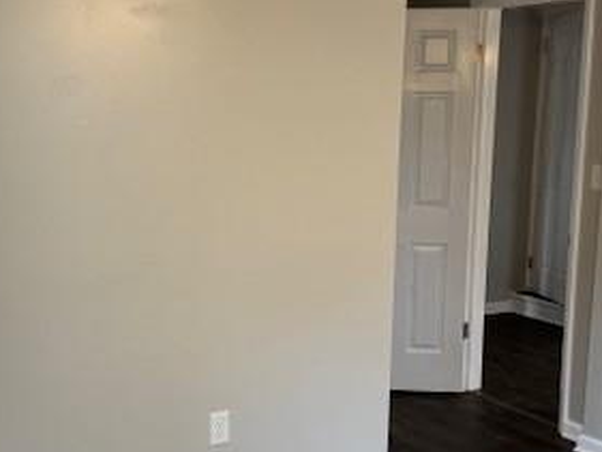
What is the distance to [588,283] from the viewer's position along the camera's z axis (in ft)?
13.9

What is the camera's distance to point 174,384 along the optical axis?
10.00ft

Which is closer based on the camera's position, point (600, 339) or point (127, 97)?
point (127, 97)

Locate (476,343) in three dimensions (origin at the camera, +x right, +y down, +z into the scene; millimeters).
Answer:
(925, 624, 5019)

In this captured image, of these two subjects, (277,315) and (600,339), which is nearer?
(277,315)

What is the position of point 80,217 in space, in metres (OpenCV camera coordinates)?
(-0.66, -0.02, 2.83)

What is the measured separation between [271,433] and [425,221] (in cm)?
198

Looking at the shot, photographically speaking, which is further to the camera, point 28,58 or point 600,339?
point 600,339

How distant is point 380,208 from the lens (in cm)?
334

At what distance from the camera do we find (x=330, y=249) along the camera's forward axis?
3.27 meters

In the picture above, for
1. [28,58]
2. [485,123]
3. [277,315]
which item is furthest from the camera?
[485,123]

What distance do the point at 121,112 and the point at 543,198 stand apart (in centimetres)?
453

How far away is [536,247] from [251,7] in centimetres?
432

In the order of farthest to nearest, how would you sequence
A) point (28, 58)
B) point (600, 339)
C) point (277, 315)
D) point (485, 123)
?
point (485, 123) > point (600, 339) > point (277, 315) > point (28, 58)

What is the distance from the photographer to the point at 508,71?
6767 mm

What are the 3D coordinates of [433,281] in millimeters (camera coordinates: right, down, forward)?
(689, 292, 4953)

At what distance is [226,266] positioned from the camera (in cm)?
308

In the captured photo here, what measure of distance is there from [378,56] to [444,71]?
64.1 inches

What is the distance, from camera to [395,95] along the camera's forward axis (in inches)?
130

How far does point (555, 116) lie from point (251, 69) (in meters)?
4.12

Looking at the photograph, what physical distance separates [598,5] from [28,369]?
9.26 ft

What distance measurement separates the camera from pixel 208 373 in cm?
310

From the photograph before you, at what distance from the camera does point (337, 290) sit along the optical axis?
3298 mm
